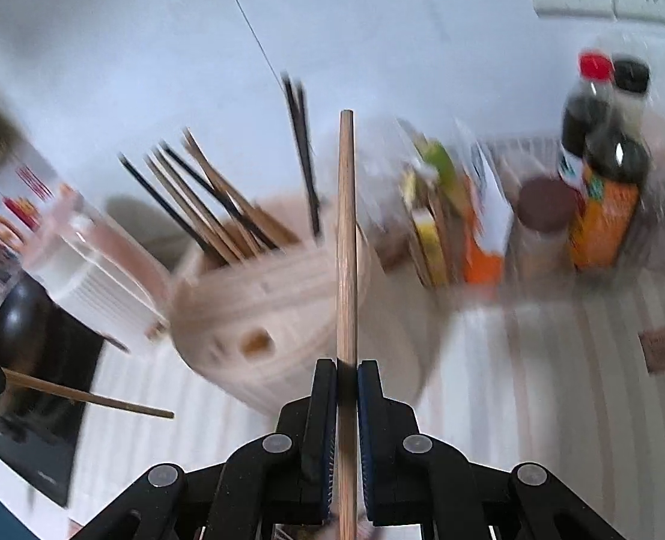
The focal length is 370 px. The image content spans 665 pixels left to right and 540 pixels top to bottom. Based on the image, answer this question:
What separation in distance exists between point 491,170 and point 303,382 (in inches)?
7.58

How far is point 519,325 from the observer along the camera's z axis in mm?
348

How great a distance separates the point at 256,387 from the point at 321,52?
298 mm

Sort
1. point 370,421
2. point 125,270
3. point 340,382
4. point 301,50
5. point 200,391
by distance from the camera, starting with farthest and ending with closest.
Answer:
point 200,391, point 125,270, point 301,50, point 340,382, point 370,421

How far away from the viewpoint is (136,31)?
28.4 cm

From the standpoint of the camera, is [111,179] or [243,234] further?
[111,179]

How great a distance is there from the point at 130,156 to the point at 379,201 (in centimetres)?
33.3

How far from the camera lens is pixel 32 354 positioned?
0.429 meters

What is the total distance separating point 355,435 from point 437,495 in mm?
63

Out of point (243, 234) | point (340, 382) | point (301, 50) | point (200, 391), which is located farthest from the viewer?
point (200, 391)

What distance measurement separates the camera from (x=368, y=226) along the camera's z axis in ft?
1.491

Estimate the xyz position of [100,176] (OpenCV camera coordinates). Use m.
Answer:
(-0.342, -0.137, 0.458)

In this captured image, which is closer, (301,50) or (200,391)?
(301,50)

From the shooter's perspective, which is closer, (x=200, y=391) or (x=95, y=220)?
(x=95, y=220)

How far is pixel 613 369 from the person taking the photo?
28.1 cm

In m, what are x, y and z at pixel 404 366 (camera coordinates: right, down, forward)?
(0.061, 0.081, 0.304)

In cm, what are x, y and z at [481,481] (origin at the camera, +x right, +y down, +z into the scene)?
(3.3, 4.7, 6.8)

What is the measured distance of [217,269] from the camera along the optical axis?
0.259 meters

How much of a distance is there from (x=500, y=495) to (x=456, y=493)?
0.012m

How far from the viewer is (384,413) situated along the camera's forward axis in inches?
3.67

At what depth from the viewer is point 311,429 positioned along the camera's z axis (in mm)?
87

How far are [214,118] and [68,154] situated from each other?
0.832 feet

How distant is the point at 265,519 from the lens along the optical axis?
2.40 inches
